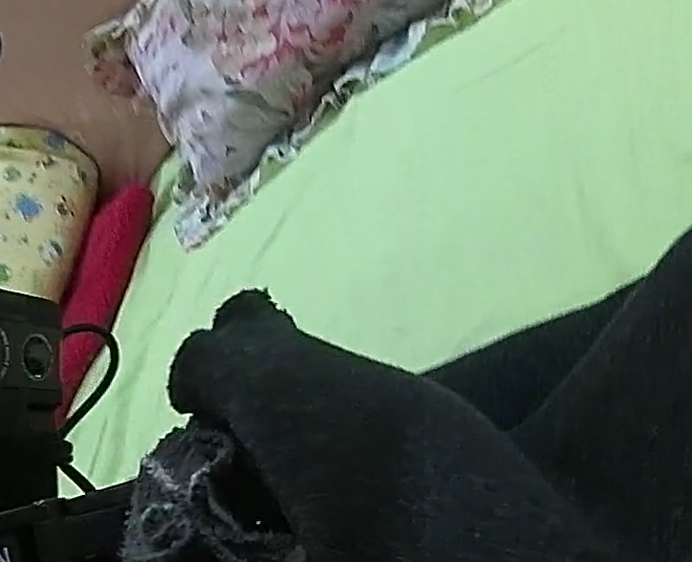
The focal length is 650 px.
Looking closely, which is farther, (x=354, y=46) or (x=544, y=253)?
(x=354, y=46)

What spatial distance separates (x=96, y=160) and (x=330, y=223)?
1.697ft

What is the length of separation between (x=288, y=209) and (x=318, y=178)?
0.099ft

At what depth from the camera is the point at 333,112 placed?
0.481 metres

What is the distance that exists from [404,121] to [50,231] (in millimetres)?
502

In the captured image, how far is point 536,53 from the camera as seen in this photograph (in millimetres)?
304

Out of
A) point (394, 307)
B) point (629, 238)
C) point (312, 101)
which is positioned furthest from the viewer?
point (312, 101)

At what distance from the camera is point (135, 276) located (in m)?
0.693

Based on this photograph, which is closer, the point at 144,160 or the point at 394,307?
the point at 394,307

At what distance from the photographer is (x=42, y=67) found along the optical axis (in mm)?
670

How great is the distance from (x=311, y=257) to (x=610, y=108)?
198 mm

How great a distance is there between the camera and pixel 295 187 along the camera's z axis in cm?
46.3

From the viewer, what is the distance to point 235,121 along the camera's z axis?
534 millimetres

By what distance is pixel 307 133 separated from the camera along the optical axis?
496 mm

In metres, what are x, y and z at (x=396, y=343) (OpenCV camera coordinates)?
(0.021, 0.025, 0.264)

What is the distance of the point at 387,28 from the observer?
1.478 ft

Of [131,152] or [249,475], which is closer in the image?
[249,475]

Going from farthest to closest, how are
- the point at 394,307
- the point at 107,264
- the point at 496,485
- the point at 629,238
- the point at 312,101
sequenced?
the point at 107,264, the point at 312,101, the point at 394,307, the point at 629,238, the point at 496,485

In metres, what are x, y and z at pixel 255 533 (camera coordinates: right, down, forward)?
(-0.014, 0.041, 0.099)

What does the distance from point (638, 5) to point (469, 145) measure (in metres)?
0.111

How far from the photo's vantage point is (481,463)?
0.100 meters

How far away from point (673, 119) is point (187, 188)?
0.524 metres

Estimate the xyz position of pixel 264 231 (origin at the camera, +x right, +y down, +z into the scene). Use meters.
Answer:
(-0.057, -0.036, 0.463)
